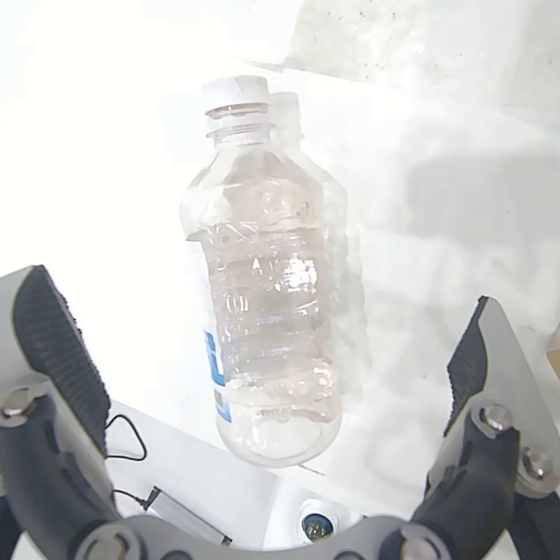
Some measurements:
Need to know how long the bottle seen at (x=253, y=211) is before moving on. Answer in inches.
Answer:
Tip to tip, the bottle seen at (x=253, y=211) measures about 7.0 in.
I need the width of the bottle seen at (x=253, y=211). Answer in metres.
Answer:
The width of the bottle seen at (x=253, y=211) is 0.058 m.
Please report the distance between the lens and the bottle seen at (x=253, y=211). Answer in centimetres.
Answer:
Relative to the camera, the bottle seen at (x=253, y=211) sits at a depth of 16.9 cm.
